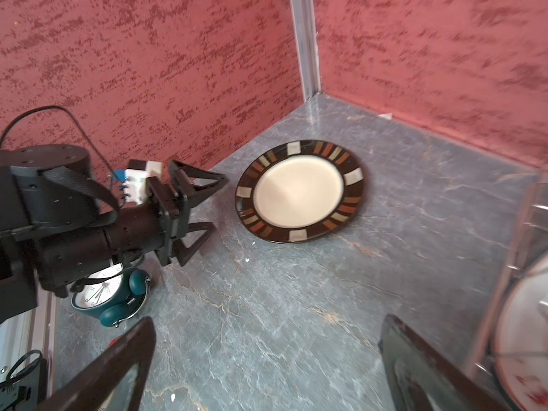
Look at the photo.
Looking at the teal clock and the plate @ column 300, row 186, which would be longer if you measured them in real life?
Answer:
the plate
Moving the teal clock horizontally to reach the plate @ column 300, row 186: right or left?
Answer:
right
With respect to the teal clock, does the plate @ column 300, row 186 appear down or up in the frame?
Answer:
up
